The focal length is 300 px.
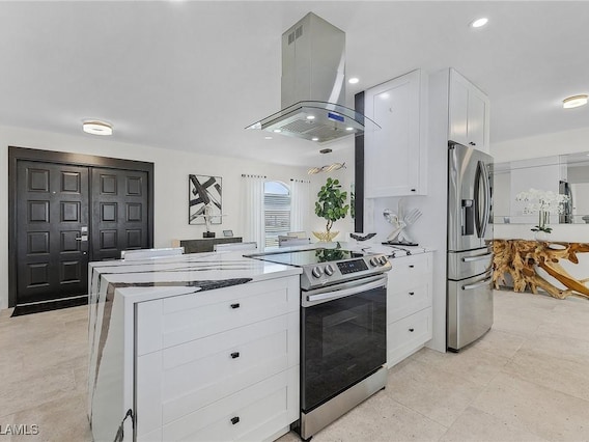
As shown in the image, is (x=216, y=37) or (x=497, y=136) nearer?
(x=216, y=37)

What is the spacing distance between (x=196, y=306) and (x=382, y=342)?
4.65 ft

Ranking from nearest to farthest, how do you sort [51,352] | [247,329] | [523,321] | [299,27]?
[247,329], [299,27], [51,352], [523,321]

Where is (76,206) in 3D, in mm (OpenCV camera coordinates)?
(-3442, -220, 4722)

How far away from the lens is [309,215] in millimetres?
7772

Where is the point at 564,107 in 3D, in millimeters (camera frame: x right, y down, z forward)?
(3206, -1346, 3469)

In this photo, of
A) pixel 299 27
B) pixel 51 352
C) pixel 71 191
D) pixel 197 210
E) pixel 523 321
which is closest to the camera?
pixel 299 27

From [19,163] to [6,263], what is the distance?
1410 millimetres

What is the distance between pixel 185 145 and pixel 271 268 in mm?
4467

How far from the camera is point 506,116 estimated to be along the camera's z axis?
12.9ft

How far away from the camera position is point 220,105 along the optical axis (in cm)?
354

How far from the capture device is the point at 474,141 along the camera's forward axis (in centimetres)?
298

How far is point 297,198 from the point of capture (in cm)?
754

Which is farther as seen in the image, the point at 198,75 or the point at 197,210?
the point at 197,210

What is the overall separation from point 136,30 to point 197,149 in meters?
3.64

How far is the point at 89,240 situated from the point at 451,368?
5.26 meters

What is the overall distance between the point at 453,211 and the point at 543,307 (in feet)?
8.50

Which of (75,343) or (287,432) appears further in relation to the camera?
(75,343)

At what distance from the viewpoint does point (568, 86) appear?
119 inches

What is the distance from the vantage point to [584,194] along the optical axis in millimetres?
4434

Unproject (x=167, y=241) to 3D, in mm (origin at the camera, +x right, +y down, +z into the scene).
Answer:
(-2401, 384, 5636)

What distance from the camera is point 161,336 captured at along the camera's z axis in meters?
1.18

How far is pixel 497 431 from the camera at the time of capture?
168 centimetres
